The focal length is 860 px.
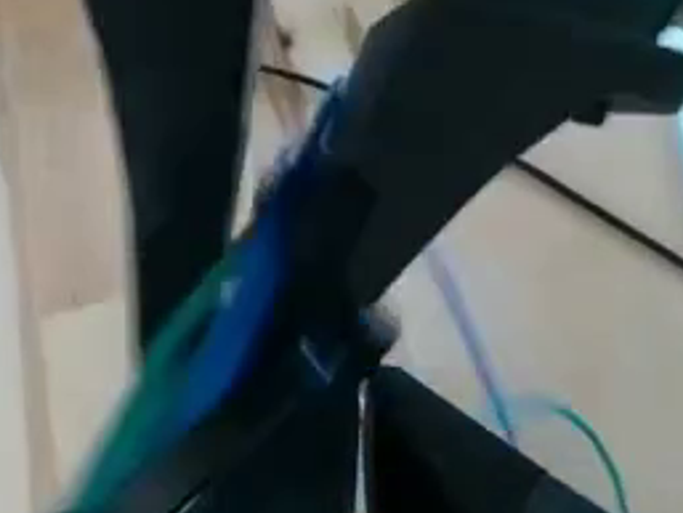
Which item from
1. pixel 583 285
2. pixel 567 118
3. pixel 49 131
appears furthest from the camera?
pixel 49 131

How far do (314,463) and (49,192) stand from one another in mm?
303

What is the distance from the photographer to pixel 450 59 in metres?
0.094

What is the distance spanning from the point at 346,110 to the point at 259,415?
0.038 metres

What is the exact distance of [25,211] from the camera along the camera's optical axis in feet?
1.140

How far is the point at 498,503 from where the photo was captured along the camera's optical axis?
0.228 ft

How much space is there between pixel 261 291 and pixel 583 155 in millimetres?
254

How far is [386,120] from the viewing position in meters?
0.097

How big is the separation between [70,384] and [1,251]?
0.223 ft

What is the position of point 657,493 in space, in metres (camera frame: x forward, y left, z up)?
(0.278, -0.099, -0.075)

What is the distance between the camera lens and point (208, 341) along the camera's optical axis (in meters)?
0.104

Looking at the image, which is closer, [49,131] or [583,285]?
[583,285]

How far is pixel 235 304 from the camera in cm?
10.3

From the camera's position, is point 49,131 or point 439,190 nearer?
point 439,190

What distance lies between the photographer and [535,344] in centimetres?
30.3

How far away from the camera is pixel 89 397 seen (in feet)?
1.015

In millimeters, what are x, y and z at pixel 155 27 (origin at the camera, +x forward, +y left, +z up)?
(94, 21, 25)

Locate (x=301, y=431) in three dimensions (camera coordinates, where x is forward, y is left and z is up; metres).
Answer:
(0.083, 0.004, -0.017)

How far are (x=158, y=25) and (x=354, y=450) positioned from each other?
0.165 ft

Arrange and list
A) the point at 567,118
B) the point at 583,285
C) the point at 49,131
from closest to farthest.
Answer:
1. the point at 567,118
2. the point at 583,285
3. the point at 49,131

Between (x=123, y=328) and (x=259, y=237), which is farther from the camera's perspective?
(x=123, y=328)

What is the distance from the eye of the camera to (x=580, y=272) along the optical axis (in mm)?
313

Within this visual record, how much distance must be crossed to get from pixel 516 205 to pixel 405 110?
0.237 metres
